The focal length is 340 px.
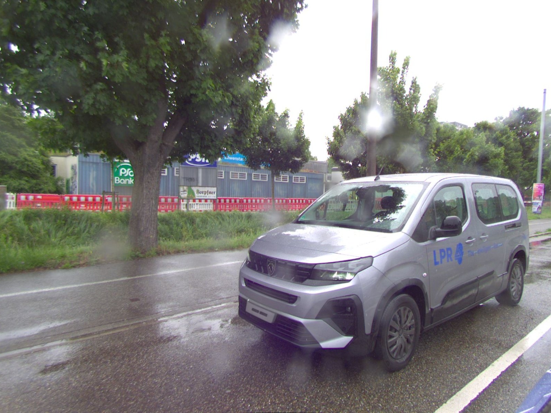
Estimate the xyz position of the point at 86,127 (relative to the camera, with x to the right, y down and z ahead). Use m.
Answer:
(-3.74, -1.51, 6.87)

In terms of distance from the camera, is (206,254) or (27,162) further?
(27,162)

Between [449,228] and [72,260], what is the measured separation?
696 centimetres

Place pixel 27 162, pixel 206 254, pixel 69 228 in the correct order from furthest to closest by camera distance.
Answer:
pixel 27 162
pixel 69 228
pixel 206 254

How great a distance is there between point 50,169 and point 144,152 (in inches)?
1172

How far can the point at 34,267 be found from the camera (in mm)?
6514

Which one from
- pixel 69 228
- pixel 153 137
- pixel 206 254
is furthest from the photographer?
pixel 69 228

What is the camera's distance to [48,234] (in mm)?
12009

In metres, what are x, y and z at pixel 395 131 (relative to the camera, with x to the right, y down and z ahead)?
(5.13, -3.07, 14.44)

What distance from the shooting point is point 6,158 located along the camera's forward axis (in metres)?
26.2

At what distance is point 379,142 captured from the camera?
1501 cm

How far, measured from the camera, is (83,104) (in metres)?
6.05

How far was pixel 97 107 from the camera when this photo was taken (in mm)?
6124

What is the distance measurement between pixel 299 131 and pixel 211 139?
35.7 ft

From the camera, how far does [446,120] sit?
109 ft

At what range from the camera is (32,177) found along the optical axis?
27.5m

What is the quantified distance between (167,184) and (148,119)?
26.1 meters

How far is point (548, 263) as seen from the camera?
7821mm

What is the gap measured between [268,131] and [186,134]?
1137 centimetres

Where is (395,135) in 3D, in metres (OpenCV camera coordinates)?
(5.12, -2.93, 14.44)

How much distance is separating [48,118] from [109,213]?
618 cm

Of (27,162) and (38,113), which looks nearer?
(38,113)

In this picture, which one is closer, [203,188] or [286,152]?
[203,188]
